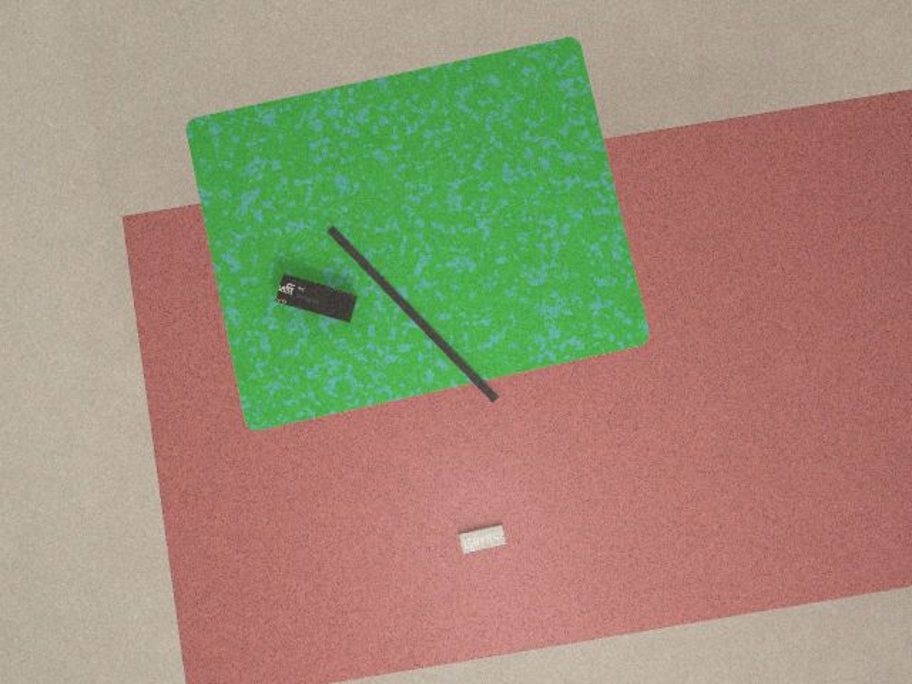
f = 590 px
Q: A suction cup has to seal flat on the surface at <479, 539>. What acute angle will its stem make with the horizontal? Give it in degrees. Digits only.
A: 89
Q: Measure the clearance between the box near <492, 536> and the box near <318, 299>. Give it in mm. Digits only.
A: 280
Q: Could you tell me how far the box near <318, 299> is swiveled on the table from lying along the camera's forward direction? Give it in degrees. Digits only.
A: 73
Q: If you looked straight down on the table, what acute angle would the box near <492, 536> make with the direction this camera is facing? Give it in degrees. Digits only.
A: 78
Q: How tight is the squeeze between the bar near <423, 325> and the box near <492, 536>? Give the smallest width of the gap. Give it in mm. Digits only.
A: 141
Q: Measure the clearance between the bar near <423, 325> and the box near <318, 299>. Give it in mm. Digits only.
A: 28
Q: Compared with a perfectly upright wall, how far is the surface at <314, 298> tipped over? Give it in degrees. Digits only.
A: 90
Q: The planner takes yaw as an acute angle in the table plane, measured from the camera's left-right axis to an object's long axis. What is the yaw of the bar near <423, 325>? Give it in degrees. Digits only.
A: 46
